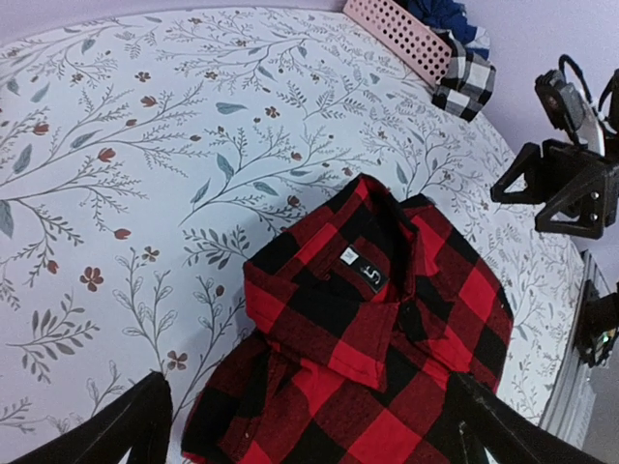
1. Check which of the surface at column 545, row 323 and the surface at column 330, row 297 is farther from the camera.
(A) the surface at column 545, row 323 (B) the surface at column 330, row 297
A
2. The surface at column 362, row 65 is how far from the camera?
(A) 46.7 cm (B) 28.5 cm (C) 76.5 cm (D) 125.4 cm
A
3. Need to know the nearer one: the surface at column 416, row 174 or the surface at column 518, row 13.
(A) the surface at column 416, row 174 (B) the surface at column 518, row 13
A
